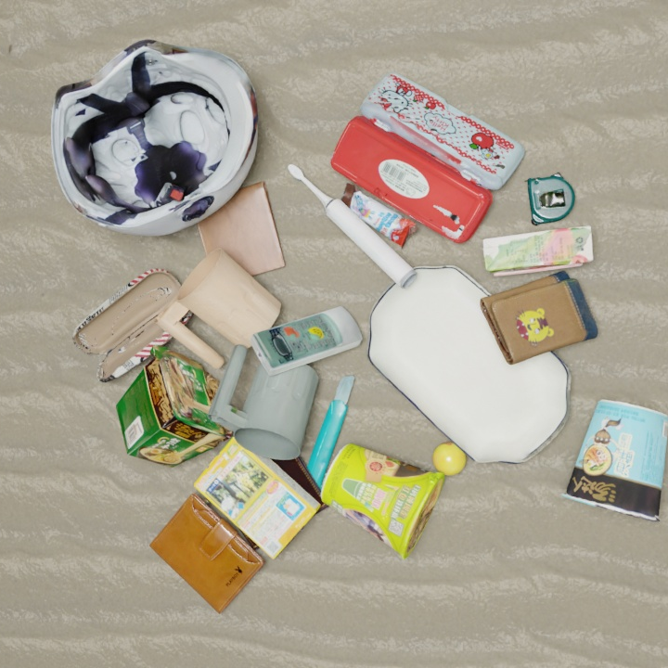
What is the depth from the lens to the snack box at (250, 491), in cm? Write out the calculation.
Edge pixels: (213, 458), (297, 534)
Real size across the line of sight ≈ 14.2 cm
Size in the image = √((297 − 213)² + (534 − 458)²) = 113 px
Focal length ≈ 850 px
Depth = focal length × real size / size in the image = 850 × 14.2 / 113 = 106.8 cm
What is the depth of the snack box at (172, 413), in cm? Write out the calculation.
Edge pixels: (170, 349), (170, 465)
Real size across the line of sight ≈ 14.6 cm
Size in the image = 465 − 349 = 116 px
Depth = focal length × real size / size in the image = 850 × 14.6 / 116 = 107.0 cm
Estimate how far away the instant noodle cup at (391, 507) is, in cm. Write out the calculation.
Edge pixels: (328, 469), (429, 518)
Real size across the line of sight ≈ 13.5 cm
Size in the image = √((429 − 328)² + (518 − 469)²) = 112 px
Depth = focal length × real size / size in the image = 850 × 13.5 / 112 = 102.5 cm
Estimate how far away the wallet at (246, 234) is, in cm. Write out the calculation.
Edge pixels: (241, 189), (264, 273)
Real size across the line of sight ≈ 11.3 cm
Size in the image = √((264 − 241)² + (273 − 189)²) = 87 px
Depth = focal length × real size / size in the image = 850 × 11.3 / 87 = 110.4 cm
